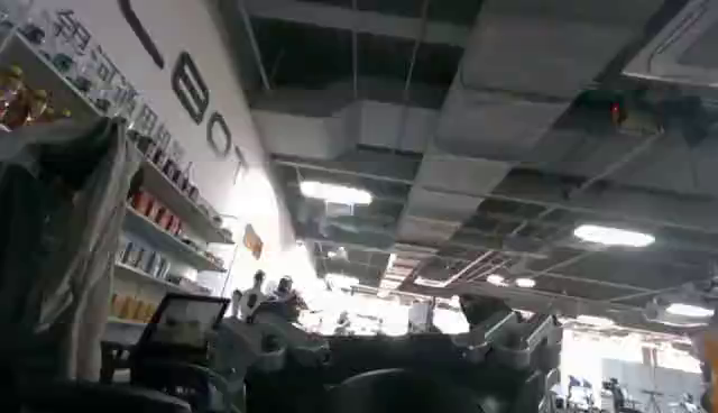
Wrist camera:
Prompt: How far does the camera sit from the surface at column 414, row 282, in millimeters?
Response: Around 2662 millimeters.

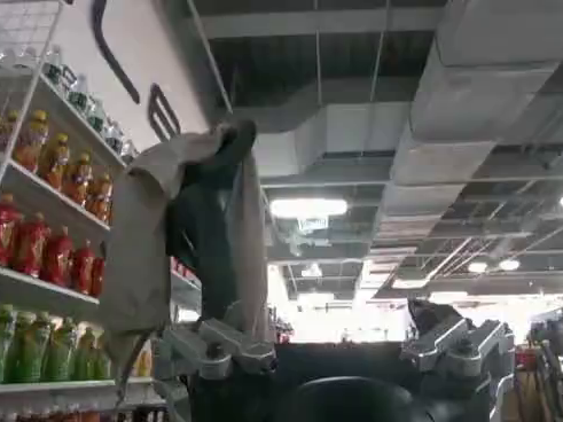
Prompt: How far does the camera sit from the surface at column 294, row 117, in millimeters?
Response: Around 589 millimeters.

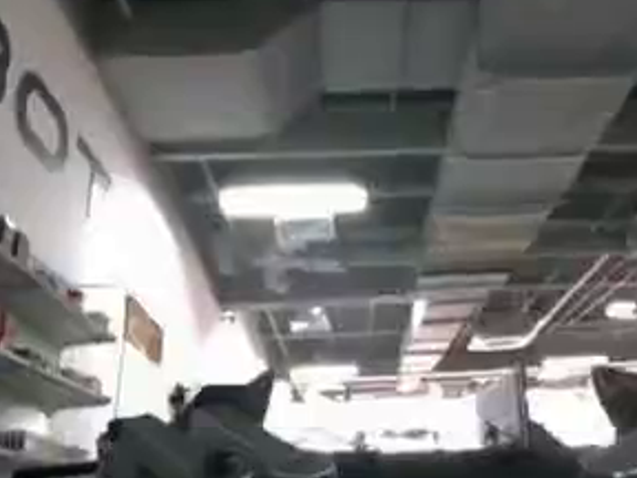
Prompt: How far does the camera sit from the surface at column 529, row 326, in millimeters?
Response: Around 1041 millimeters.

